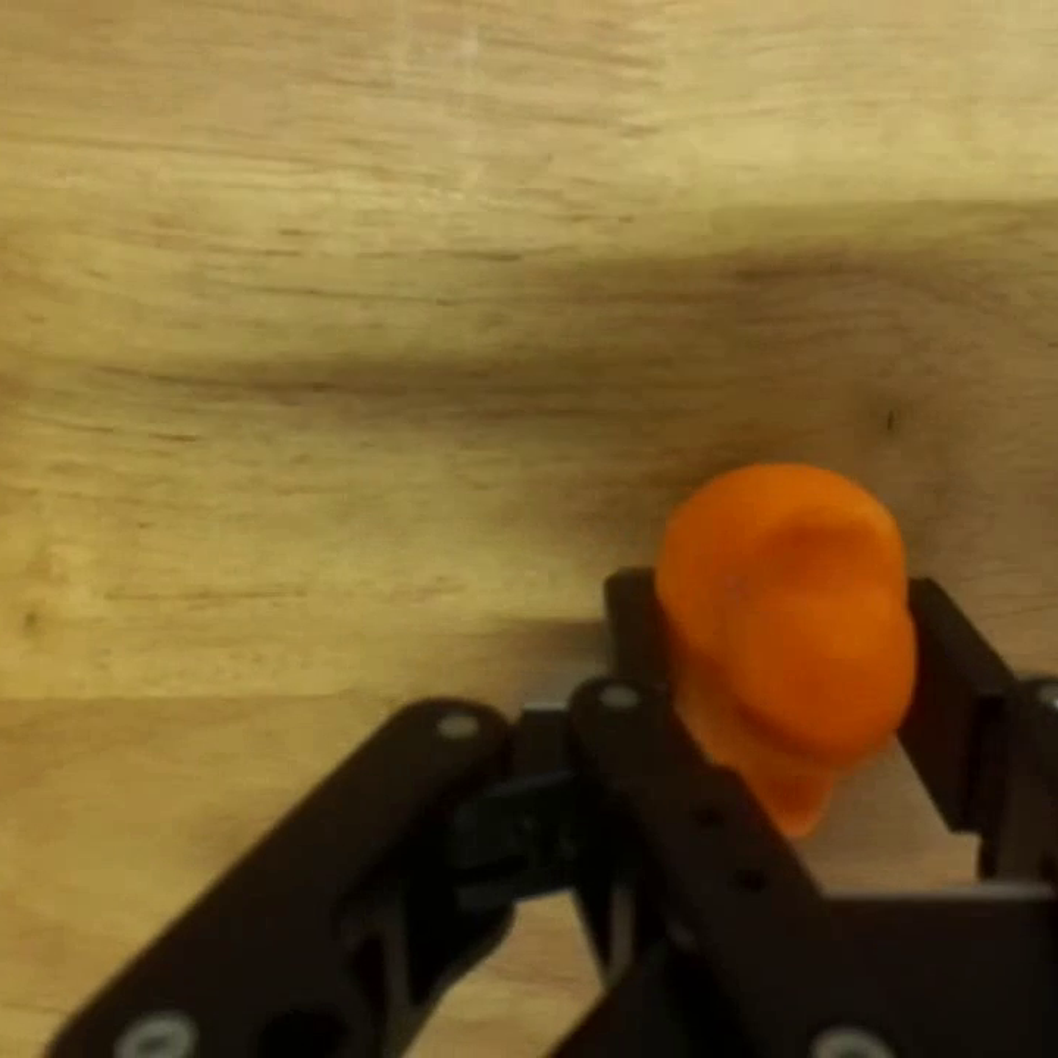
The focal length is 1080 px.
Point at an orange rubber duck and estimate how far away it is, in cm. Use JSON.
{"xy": [783, 545], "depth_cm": 14.5}
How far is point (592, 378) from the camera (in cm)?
16.5
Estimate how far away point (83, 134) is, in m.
0.16
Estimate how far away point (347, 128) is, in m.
0.16
